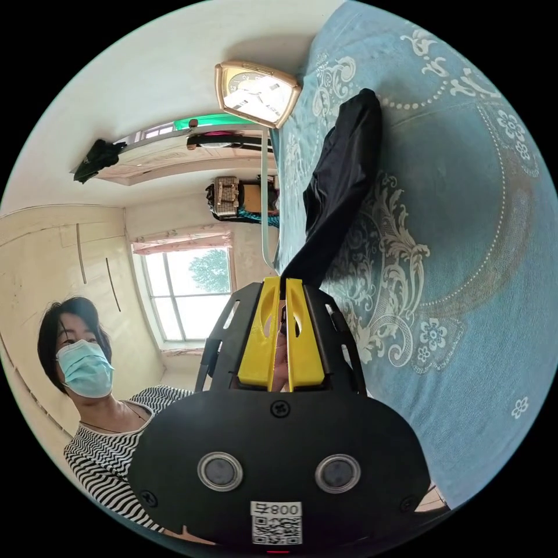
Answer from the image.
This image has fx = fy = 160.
Estimate the camera's range to pixel (344, 293). I need it in metres. Digits only. 0.38
Find the depth of pixel (179, 379). I need it in metres. Digits only. 3.67
Determine the additional camera distance of pixel (163, 356) over pixel (263, 425). I need it in metres. Digits only. 3.83
